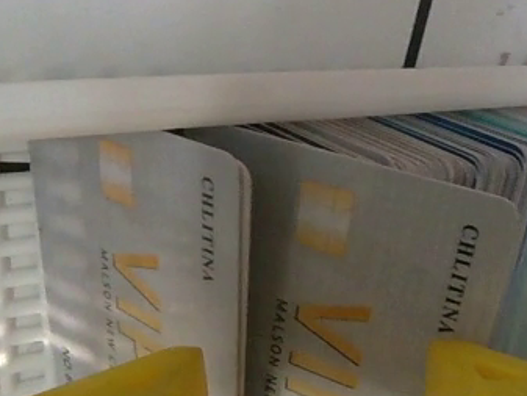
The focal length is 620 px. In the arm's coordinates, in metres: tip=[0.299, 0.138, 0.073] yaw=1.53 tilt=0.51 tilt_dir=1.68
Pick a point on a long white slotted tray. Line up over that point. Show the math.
Long white slotted tray: pixel (269, 97)
Going straight down, the gripper lands at: (293, 350)
Gap right in the picture ≈ 0.003 m
Gap up in the picture ≈ 0.038 m
Picture right, in the arm's axes = (cos(yaw), sin(yaw)) = (cos(1.53), sin(1.53)) = (0.041, 0.999)
Picture up, in the arm's axes = (-sin(yaw), cos(yaw)) = (-0.999, 0.041)
Move = gap right * picture right + gap up * picture up = 0.003 * (0.041, 0.999) + 0.038 * (-0.999, 0.041) = (-0.038, 0.005) m
Target = tip + move = (0.299, 0.138) + (-0.038, 0.005) = (0.261, 0.143) m
Distance to move = sqrt((-0.038)^2 + 0.005^2) = 0.038 m
Lined up before moving (within 0.02 m)? 0.038 >= 0.02, so no
